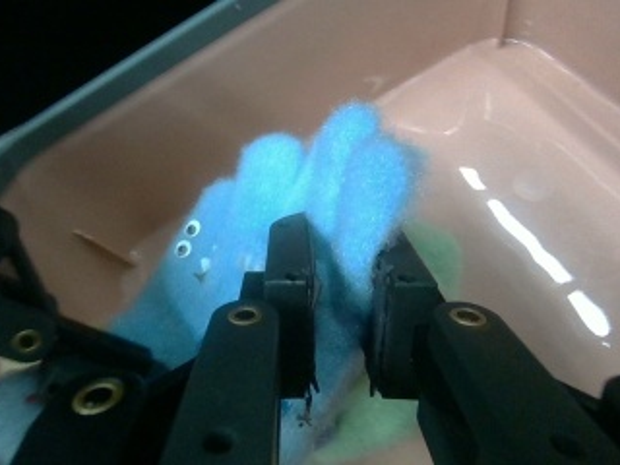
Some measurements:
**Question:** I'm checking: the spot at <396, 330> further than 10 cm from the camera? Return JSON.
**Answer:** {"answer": false}

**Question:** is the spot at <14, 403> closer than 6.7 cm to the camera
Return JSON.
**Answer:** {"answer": false}

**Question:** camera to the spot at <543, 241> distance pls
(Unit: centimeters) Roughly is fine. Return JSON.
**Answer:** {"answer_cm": 17}

